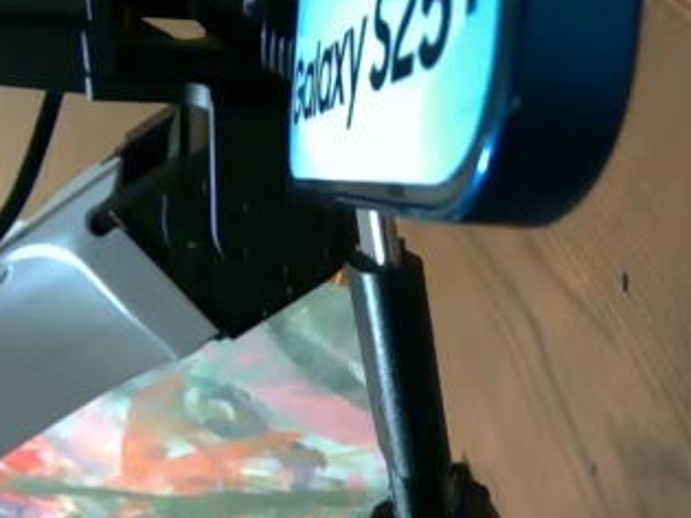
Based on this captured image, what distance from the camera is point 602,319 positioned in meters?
0.459

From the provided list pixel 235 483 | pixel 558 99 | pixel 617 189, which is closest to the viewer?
pixel 558 99

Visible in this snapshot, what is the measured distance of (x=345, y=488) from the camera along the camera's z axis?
1.175 meters

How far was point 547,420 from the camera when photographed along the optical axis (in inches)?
19.58

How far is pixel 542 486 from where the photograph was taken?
0.489 m

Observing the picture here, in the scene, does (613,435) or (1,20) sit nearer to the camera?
(1,20)

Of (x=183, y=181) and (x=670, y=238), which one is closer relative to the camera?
(x=183, y=181)

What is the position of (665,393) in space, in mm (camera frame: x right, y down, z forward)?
(185, 78, 391)

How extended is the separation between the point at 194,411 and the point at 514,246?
65.4 centimetres

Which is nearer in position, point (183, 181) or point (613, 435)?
point (183, 181)

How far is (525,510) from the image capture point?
505 millimetres

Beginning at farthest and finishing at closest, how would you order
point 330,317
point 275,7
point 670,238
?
1. point 330,317
2. point 670,238
3. point 275,7

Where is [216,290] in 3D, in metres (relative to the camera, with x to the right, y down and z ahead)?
(-0.037, 0.009, 0.210)

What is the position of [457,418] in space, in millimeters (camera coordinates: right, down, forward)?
(103, 144, 635)

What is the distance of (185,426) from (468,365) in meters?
0.598

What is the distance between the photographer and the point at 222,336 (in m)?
0.220

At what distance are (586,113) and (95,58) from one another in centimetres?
17.5

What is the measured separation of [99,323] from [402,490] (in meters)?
0.154

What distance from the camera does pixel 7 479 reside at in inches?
43.22

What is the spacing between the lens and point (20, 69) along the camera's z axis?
190 millimetres

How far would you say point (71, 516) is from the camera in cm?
114.7

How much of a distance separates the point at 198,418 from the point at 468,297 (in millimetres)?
578

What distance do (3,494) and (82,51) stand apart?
1099 millimetres
